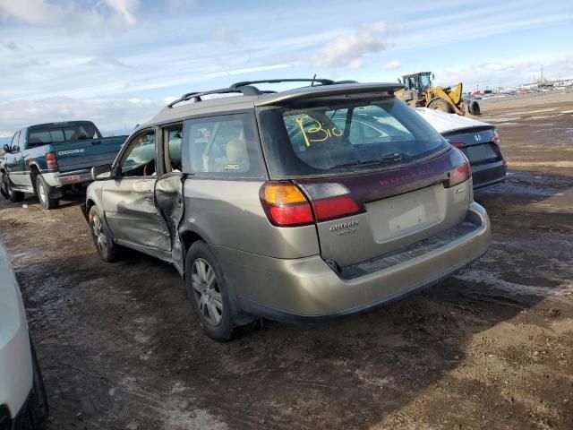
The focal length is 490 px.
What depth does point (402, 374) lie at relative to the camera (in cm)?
300

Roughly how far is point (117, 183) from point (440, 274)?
11.6ft

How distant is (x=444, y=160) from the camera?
11.2ft

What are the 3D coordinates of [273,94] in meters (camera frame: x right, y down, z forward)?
(-0.09, -0.80, 3.21)

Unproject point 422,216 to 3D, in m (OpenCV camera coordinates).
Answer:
(0.91, 0.01, 3.25)

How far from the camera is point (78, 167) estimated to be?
33.5ft

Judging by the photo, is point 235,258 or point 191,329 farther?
point 191,329

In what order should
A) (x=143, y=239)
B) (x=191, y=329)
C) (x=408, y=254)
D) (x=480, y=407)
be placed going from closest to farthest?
1. (x=480, y=407)
2. (x=408, y=254)
3. (x=191, y=329)
4. (x=143, y=239)

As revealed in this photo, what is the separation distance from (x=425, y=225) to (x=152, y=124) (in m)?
2.64

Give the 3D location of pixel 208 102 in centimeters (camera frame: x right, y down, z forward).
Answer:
(-62, -89, 385)

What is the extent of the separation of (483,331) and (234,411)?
180 centimetres

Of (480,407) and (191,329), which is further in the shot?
(191,329)

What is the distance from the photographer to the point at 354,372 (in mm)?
3084

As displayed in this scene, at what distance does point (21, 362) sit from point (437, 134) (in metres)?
3.06

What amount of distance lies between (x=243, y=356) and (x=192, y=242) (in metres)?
0.98

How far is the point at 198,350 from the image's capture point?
362 centimetres

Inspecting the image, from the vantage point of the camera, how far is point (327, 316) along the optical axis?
284 centimetres

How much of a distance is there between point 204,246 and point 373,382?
58.6 inches

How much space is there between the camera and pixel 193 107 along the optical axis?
396cm

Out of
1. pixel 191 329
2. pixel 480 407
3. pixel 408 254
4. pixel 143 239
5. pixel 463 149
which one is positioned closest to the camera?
pixel 480 407

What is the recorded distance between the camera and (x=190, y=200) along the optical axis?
3662 millimetres

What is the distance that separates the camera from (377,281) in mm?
2900

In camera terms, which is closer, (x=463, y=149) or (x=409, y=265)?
(x=409, y=265)
